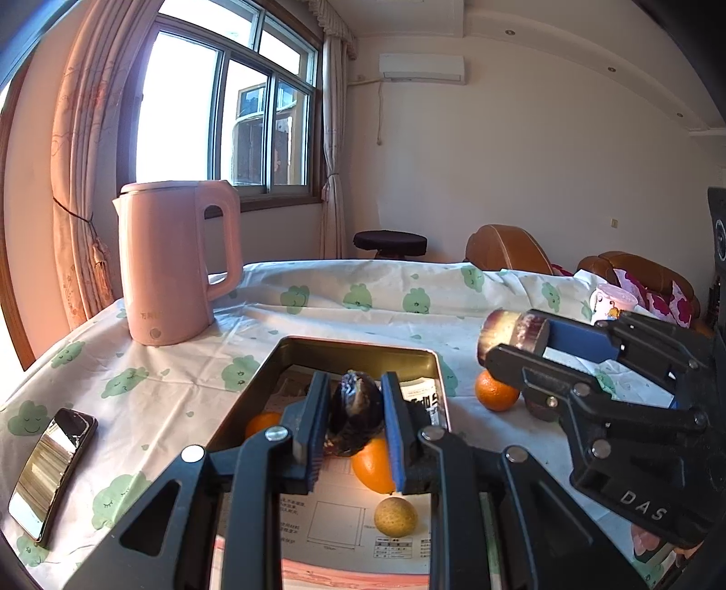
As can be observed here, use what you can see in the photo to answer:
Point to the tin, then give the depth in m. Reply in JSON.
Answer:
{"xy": [358, 356], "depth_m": 0.266}

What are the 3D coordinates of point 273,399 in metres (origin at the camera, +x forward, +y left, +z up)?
(0.242, 0.076, -0.083)

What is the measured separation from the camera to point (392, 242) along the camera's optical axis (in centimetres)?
205.7

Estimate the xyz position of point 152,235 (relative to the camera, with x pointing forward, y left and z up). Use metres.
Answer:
(0.266, 0.249, 0.093)

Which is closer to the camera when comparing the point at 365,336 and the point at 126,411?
the point at 126,411

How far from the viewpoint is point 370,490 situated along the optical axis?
6.39 inches

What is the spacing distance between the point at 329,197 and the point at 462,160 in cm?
125.7

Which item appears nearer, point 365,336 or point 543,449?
point 543,449

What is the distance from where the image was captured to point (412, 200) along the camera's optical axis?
2.396 meters

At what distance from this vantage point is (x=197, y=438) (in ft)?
0.614

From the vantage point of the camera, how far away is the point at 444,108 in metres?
1.944

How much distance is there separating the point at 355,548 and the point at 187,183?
402 mm

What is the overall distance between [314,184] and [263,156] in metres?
0.663

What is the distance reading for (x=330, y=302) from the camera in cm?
41.8

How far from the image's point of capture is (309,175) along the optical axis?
7.005 ft

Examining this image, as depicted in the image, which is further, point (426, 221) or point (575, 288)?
point (426, 221)

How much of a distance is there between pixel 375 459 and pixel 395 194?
257.0 centimetres

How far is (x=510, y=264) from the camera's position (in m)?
1.217
